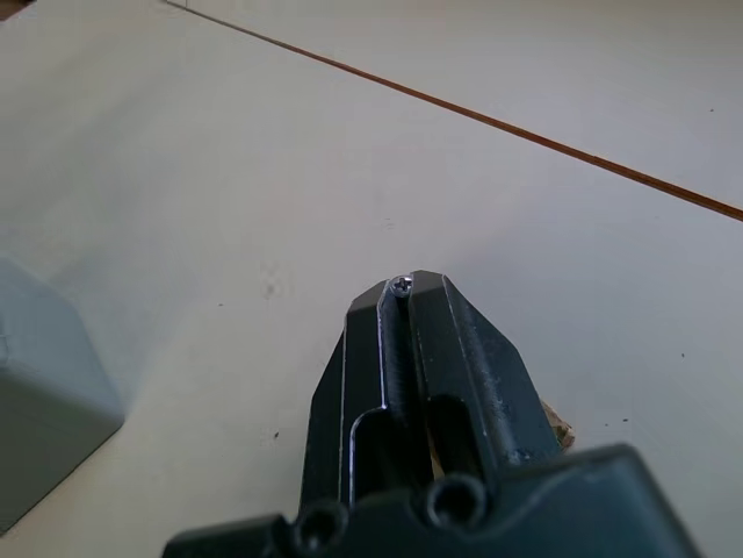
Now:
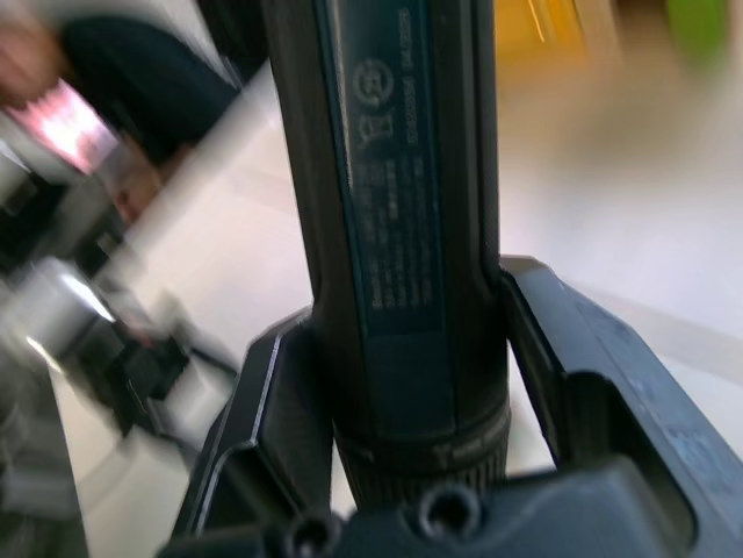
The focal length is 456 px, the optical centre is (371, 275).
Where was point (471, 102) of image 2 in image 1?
moved
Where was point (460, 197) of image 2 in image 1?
moved
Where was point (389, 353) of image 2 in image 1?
moved
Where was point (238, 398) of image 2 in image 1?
on the gripper
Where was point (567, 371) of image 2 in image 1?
on the gripper
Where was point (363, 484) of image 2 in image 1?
on the gripper
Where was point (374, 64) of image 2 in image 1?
moved
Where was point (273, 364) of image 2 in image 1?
on the gripper
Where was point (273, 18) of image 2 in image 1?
out of view
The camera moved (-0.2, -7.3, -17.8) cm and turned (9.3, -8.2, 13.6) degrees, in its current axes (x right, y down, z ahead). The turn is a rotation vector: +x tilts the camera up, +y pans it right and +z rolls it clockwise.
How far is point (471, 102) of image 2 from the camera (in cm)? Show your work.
Same point in image 1: it moved, so can't triangulate
Depth ≈ 6.2 cm
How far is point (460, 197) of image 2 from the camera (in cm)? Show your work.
Same point in image 1: it moved, so can't triangulate
Depth ≈ 6.4 cm
